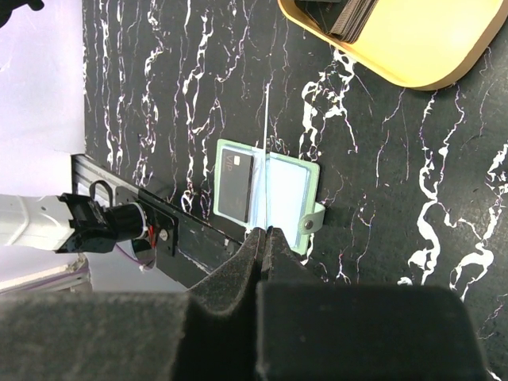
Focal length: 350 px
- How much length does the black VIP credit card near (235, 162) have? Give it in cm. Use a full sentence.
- Physically, the black VIP credit card near (235, 162) is about 8.4 cm in length.
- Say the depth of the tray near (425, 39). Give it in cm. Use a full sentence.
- The distance from the camera to the tray near (425, 39) is 27.6 cm.
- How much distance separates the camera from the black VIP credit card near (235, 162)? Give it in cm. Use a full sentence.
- The camera sees the black VIP credit card near (235, 162) at a depth of 42.8 cm.
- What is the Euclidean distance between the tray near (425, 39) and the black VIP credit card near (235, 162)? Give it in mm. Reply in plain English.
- Straight-line distance, the tray near (425, 39) to the black VIP credit card near (235, 162): 247 mm.
